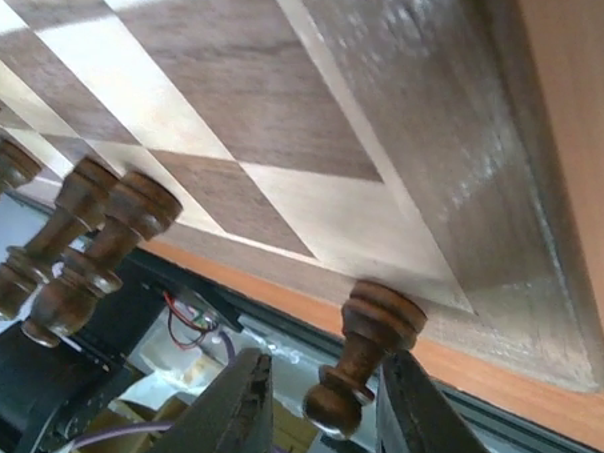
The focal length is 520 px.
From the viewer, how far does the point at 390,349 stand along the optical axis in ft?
0.32

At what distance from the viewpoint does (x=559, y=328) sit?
74 mm

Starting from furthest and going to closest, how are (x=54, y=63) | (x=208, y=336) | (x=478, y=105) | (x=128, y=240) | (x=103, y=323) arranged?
1. (x=208, y=336)
2. (x=103, y=323)
3. (x=128, y=240)
4. (x=54, y=63)
5. (x=478, y=105)

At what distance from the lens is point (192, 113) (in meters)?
0.08

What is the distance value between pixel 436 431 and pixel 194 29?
5.6 centimetres

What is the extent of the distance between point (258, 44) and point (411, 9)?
2.1 centimetres

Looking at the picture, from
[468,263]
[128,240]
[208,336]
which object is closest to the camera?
[468,263]

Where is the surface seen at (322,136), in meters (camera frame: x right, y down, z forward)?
(0.003, -0.011, 0.066)

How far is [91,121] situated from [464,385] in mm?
175

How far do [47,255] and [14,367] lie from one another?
28.0cm

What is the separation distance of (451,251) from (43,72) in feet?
0.29

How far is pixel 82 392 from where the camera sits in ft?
1.24

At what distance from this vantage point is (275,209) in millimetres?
97

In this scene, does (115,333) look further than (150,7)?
Yes

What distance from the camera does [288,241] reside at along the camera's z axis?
0.11 meters

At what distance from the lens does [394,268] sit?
89 mm

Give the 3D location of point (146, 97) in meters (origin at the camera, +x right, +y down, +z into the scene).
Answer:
(-0.026, -0.022, 0.087)

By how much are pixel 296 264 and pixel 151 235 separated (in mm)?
37

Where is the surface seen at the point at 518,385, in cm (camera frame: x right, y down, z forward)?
(7.5, 5.5, 18.1)

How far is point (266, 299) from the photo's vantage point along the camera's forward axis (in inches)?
11.38

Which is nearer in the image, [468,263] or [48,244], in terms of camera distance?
[468,263]

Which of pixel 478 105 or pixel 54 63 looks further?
pixel 54 63

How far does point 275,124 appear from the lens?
7.0 cm
